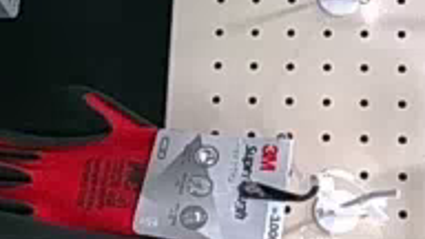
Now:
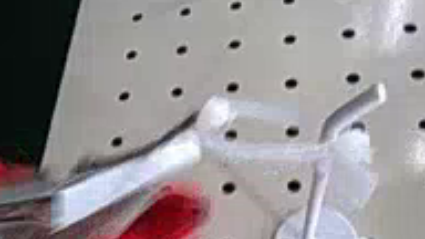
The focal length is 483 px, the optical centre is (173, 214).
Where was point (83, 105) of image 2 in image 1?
[187, 103]
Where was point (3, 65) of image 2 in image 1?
[81, 27]
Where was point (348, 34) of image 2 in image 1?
[364, 67]
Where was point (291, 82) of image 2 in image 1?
[325, 101]
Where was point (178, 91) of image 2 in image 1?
[252, 99]
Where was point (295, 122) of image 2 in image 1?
[328, 132]
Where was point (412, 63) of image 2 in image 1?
[400, 96]
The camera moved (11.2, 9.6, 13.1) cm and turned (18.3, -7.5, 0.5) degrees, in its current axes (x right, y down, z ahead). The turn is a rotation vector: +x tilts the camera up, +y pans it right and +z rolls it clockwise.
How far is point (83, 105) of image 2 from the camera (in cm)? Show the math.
Match in image 1: (187, 103)
Lens distortion: small
Without the rotation = (187, 103) rotated by (-18.3, 7.5, -0.5) degrees = (250, 259)
Shift in x = 250 − 83 = 167 px
Pixels from centre = 250 − 173 = 77 px
Depth = (focal length × move right − pixels from centre × move ahead) ÷ shift = (483 × 11.2 − 77 × 13.1) ÷ 167 = (5409.6 − 1008.7) ÷ 167 = 4400.9 ÷ 167 = 26.4 cm
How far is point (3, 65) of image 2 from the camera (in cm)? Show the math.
Match in image 1: (81, 27)
Lens distortion: small
Without the rotation = (81, 27) rotated by (-18.3, 7.5, -0.5) degrees = (149, 192)
Shift in x = 149 − 3 = 146 px
Pixels from centre = 149 − 173 = -24 px
Depth = (focal length × move right − pixels from centre × move ahead) ÷ shift = (483 × 11.2 − (-24) × 13.1) ÷ 146 = (5409.6 − (-314.4)) ÷ 146 = 5724 ÷ 146 = 39.2 cm
